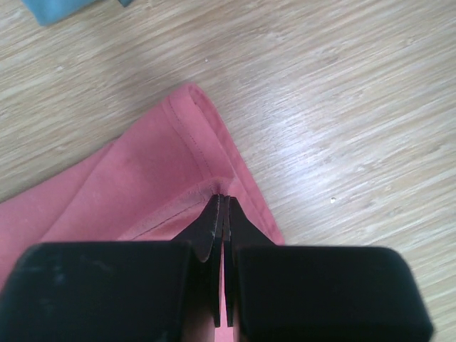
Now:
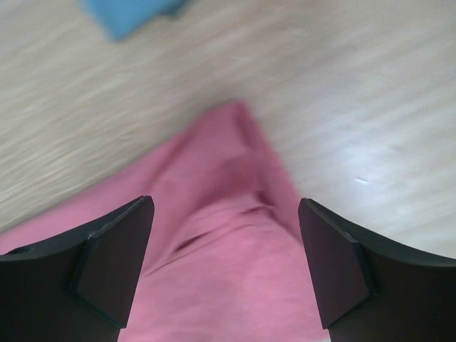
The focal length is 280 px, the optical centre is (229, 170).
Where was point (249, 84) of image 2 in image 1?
[215, 90]
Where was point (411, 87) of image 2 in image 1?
[384, 105]
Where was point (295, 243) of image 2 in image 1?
hidden
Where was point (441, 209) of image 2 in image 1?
[403, 227]
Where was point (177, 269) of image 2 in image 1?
hidden
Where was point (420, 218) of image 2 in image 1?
[384, 235]
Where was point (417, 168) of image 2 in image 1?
[385, 187]
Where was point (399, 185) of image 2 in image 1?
[367, 204]
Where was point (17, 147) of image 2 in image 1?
out of view
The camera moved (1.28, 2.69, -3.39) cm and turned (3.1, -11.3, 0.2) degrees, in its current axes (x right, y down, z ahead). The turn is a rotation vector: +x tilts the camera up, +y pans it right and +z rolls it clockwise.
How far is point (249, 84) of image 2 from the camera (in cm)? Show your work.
In image 1: (215, 90)
Lens distortion: small
Without the rotation = (215, 90) rotated by (-3.1, 11.3, -0.2) degrees = (270, 105)
Parallax in x = 270 - 249 = 21 px
Pixels from centre = 270 - 229 = 41 px
Depth = (focal length × move right - pixels from centre × move ahead) / parallax = (280 × 1.28 - 41 × (-3.39)) / 21 = (358.4 - (-138.99)) / 21 = 497.39 / 21 = 23.7 cm
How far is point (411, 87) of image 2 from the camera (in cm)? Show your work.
In image 1: (384, 105)
Lens distortion: small
Without the rotation = (384, 105) rotated by (-3.1, 11.3, -0.2) degrees = (463, 112)
Parallax in x = 463 - 411 = 52 px
Pixels from centre = 463 - 229 = 234 px
Depth = (focal length × move right - pixels from centre × move ahead) / parallax = (280 × 1.28 - 234 × (-3.39)) / 52 = (358.4 - (-793.26)) / 52 = 1151.66 / 52 = 22.1 cm
